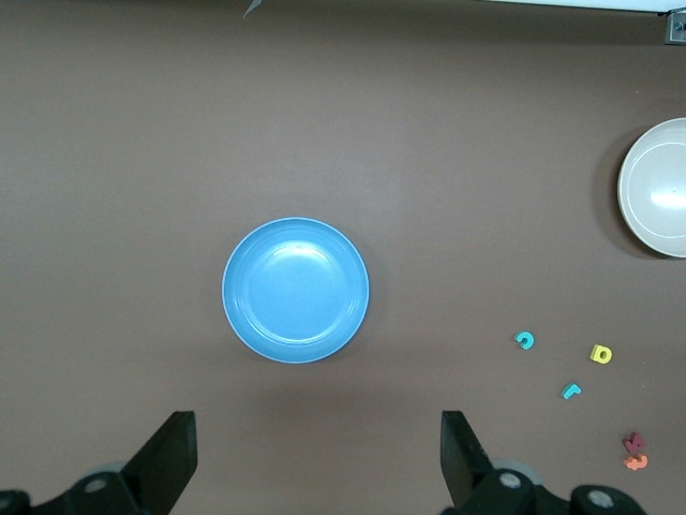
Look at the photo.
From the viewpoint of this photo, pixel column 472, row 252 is 59.4 cm away.
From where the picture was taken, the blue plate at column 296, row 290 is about 57.6 cm away.
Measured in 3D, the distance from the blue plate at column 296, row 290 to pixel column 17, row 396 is 41.1 cm.
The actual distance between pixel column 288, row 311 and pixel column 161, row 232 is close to 20.8 cm.
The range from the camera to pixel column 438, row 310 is 59.3 cm.
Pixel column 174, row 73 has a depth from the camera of 57.0 cm.
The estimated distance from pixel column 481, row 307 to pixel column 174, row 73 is 54.2 cm.
